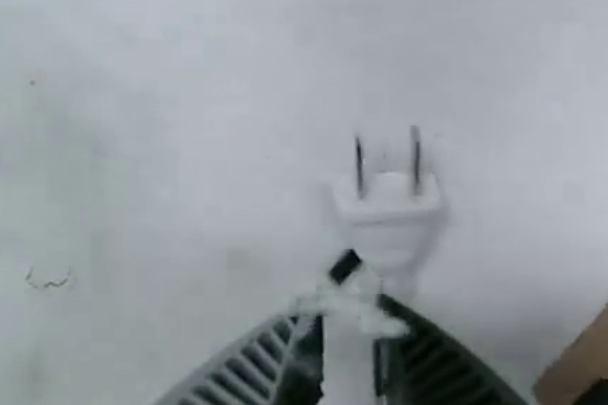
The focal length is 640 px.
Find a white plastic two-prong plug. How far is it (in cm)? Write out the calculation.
Pixel: (386, 207)
Edge pixels: (345, 231), (441, 197)
Apparent span = sqrt((441 - 345)**2 + (231 - 197)**2) = 102 px
Physical span ~ 2.5 cm
Distance from the camera = focal length * physical span / apparent span = 640 * 2.5 / 102 = 15.7 cm
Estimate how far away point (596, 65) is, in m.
0.139
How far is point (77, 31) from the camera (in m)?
0.137
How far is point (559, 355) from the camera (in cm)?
18.1
